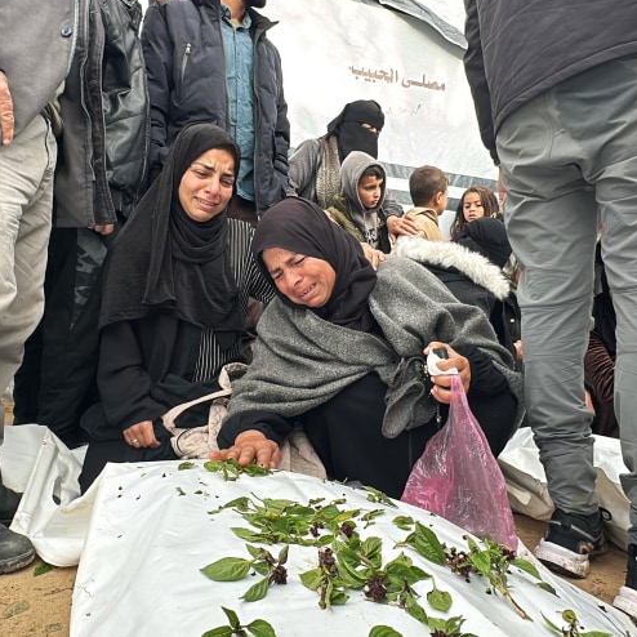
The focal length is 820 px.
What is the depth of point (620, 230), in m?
1.396
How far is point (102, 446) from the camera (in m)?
1.882
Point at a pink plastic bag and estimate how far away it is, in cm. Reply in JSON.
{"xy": [463, 477], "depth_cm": 149.8}
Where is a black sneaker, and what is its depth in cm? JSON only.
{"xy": [573, 542], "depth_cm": 152.5}
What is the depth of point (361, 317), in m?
1.842
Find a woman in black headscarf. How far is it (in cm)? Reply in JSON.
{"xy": [170, 302], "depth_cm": 197.7}
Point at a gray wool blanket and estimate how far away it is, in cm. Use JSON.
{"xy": [352, 353], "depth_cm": 179.4}
